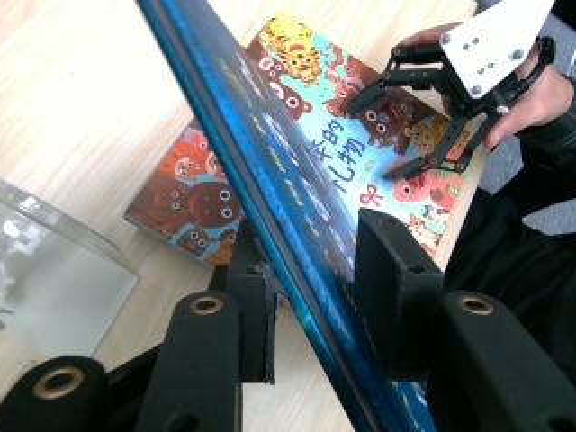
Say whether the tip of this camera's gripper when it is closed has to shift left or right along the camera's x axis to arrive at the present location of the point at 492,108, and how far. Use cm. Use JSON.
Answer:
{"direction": "right", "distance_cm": 14.9}

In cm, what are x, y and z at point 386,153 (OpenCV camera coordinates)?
(9.7, -6.2, 38.9)

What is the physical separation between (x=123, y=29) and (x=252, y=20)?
13.7cm

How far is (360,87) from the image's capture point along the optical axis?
1.325 ft

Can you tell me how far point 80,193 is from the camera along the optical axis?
33.8 centimetres

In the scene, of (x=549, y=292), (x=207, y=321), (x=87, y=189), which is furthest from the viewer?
(x=549, y=292)

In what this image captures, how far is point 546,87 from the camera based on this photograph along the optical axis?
13.45 inches

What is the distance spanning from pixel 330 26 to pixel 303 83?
11.9 cm

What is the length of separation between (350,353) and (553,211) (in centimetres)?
156.4

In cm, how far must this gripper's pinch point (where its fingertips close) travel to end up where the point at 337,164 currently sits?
26.8

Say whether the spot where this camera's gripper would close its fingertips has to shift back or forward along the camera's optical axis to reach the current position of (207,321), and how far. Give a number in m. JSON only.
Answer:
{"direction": "back", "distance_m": 0.047}

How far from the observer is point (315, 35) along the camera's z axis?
0.408 meters

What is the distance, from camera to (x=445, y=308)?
0.071 meters

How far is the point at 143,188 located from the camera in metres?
0.323

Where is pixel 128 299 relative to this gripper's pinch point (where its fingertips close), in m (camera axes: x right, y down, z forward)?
(-0.142, 0.063, 0.213)

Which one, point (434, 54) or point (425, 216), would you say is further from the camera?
point (425, 216)

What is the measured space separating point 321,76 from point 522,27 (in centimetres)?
18.2

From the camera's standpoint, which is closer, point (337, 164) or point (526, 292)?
point (337, 164)

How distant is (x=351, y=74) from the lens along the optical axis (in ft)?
1.330

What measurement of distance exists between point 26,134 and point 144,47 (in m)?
0.140

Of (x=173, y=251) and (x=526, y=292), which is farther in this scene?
(x=526, y=292)

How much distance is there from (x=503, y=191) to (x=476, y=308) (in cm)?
67.8

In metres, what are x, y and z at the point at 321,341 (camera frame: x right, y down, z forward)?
(0.006, 0.024, 0.077)

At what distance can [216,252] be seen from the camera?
324 mm

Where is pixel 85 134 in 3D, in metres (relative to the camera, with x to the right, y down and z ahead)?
(-0.185, -0.075, 0.352)

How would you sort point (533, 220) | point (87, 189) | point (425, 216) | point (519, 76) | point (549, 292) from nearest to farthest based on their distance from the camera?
1. point (519, 76)
2. point (87, 189)
3. point (425, 216)
4. point (549, 292)
5. point (533, 220)

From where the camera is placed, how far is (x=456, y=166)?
0.340 metres
